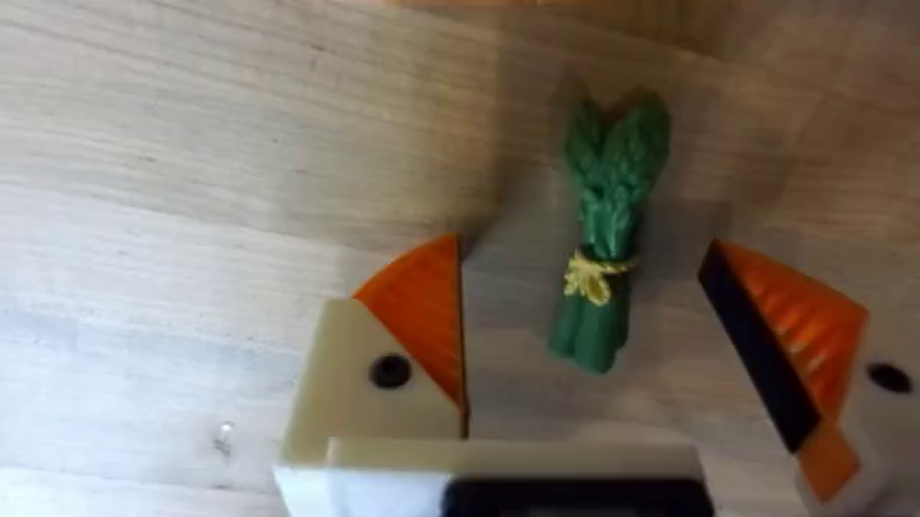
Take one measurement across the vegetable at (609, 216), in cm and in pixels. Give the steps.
Real span ≈ 9.7 cm
Endpoints: (597, 372), (619, 109)
Apparent span = √((619 − 597)² + (372 − 109)²) = 264 px
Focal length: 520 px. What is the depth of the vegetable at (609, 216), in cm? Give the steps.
Depth = focal length × real span / apparent span = 520 × 9.7 / 264 = 19.1 cm
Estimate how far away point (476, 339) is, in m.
0.22
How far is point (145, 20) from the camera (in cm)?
16.7
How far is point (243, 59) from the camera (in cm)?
17.3
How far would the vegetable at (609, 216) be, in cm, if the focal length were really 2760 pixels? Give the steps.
Depth = focal length × real span / apparent span = 2760 × 9.7 / 264 = 101.4 cm
